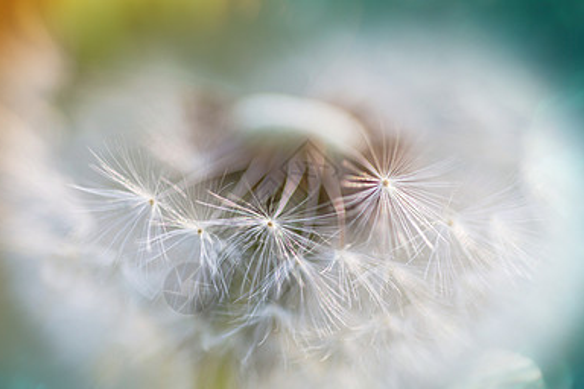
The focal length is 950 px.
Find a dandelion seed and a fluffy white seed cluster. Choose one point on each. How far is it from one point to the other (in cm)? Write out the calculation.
Dandelion seed: at (393, 196), depth ≈ 7.1 cm
Fluffy white seed cluster: at (311, 231), depth ≈ 7.2 cm
Offset across the image ≈ 0.7 cm
Depth offset = 7.2 − 7.1 = 0.1 cm
Distance = √(offset across the image² + depth offset²) = √(0.7² + 0.1²) = 0.7 cm
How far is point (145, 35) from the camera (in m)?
0.077
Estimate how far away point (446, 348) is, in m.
0.081
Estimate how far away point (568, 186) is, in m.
0.076
